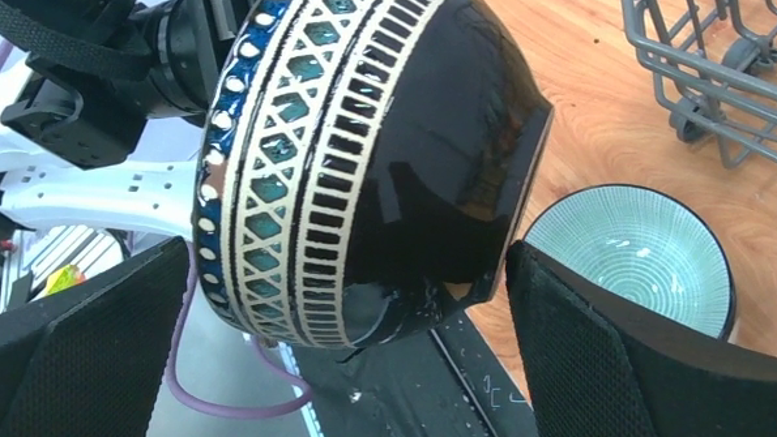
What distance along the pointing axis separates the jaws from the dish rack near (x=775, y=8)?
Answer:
10.7 in.
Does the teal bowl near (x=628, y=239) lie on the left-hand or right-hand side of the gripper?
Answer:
Right.
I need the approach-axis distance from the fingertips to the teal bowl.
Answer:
4.1 in.
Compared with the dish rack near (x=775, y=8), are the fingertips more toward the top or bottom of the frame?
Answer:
Bottom.
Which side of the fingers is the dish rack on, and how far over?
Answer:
Right 11.7 in.
